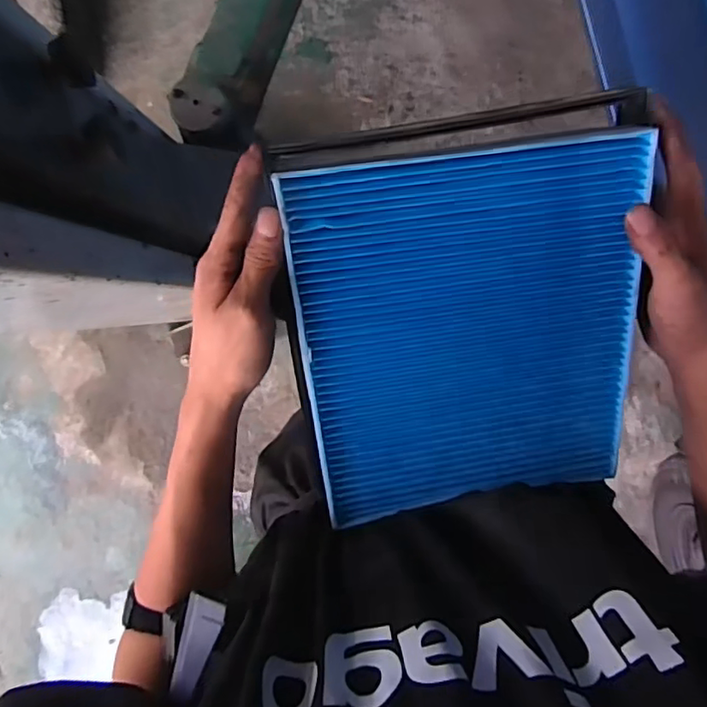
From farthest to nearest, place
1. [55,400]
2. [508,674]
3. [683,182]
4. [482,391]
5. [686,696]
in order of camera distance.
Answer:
[55,400], [482,391], [683,182], [508,674], [686,696]

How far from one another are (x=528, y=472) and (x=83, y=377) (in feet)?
4.43

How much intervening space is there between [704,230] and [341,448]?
0.26 m

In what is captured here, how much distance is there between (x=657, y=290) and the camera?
324 millimetres

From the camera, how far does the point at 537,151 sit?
1.064 feet

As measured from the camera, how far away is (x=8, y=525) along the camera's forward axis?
4.998 feet

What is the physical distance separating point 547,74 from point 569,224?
125.7 cm

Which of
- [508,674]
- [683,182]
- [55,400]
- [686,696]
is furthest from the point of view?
[55,400]

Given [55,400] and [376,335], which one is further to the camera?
[55,400]

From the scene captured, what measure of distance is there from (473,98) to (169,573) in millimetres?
1303

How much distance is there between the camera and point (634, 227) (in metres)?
0.31

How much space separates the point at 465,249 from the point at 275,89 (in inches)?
46.66

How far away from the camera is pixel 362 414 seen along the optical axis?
38.2cm

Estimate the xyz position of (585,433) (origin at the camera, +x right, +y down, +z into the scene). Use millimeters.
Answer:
(165, 57, 405)

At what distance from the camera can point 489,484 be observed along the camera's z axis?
16.01 inches

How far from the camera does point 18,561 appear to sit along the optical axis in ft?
5.03

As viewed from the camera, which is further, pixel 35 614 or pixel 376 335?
pixel 35 614

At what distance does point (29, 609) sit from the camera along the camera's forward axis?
60.12 inches

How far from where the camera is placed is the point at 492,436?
399 mm

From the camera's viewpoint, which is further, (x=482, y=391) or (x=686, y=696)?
(x=482, y=391)

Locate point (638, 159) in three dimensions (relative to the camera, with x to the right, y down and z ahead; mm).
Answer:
(163, -111, 325)

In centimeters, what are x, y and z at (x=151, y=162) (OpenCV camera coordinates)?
(-23.3, -22.1, 65.7)

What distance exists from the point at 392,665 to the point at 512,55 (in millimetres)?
1488
